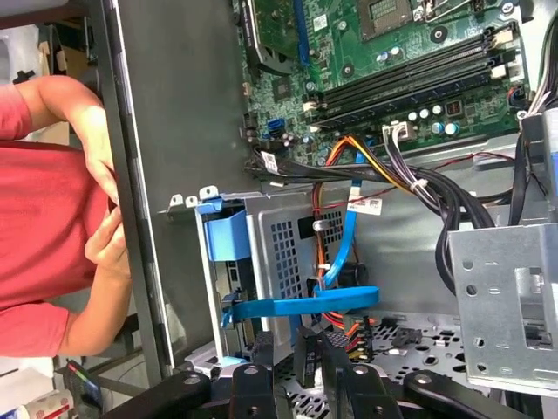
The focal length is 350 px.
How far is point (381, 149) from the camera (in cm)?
27.8
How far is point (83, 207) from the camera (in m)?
0.754
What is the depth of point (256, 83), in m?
0.360
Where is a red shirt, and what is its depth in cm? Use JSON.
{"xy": [53, 204], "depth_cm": 70.1}
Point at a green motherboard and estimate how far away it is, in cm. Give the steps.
Position in the image: (355, 48)
Opposite edges: (244, 82), (527, 82)
Size in the image = 527 − 244 = 283 px
Real size ≈ 25.3 cm
Depth = focal length × real size / size in the image = 350 × 25.3 / 283 = 31.3 cm
